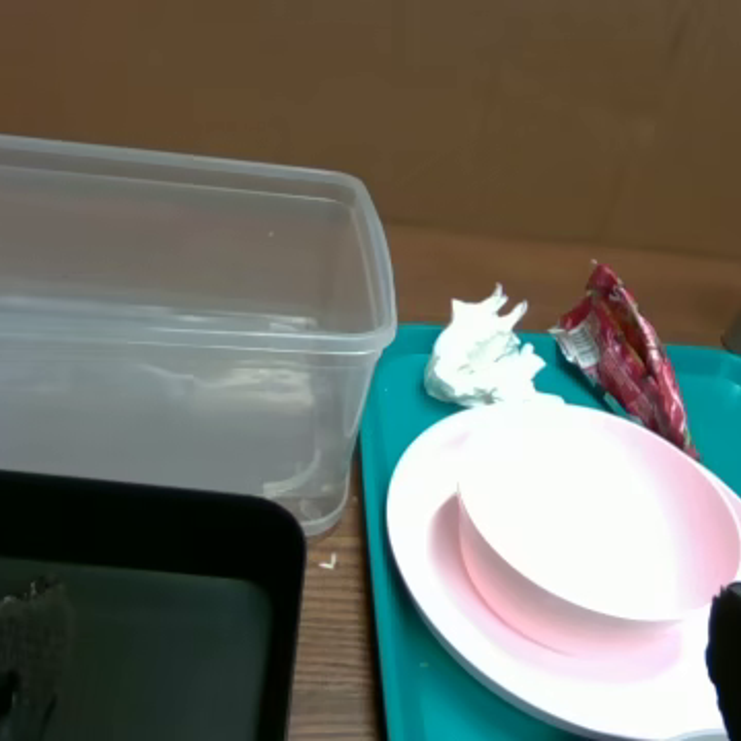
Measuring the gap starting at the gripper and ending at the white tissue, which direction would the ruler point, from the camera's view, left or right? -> right
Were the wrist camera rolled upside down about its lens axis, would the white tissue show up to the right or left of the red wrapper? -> right
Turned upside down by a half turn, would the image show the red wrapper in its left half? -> yes
